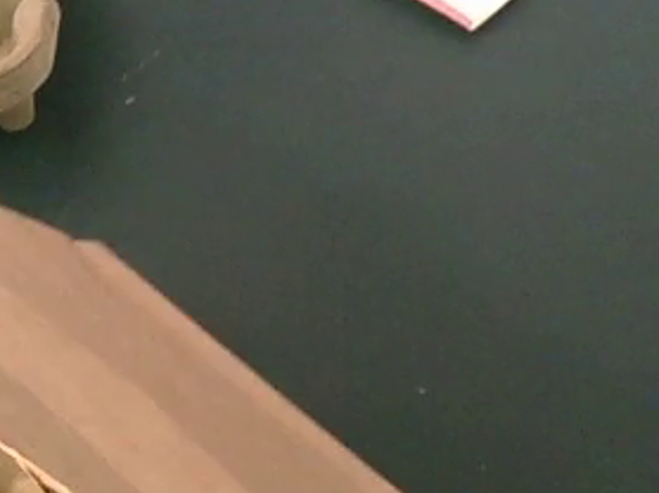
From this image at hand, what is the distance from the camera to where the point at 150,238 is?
509 millimetres

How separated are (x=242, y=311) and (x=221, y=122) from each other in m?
0.132

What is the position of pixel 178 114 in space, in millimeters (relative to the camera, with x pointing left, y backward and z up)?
(91, -558, 79)

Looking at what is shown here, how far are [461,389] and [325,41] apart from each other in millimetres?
248

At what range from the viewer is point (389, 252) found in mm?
495

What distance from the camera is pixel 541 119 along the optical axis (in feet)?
1.772

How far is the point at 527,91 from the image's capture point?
1.815 feet

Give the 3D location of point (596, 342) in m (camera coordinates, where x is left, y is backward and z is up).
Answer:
(-0.129, -0.460, -0.047)

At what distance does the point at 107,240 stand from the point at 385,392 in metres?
0.179

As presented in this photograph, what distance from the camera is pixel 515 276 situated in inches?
19.03

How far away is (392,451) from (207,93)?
25.4 centimetres

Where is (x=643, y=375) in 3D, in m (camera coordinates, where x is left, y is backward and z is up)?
(-0.148, -0.449, -0.062)

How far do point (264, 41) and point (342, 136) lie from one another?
9.4cm

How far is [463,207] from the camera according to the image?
1.672ft

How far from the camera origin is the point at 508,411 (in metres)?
0.441

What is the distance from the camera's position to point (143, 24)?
604 mm

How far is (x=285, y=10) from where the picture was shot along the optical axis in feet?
1.980
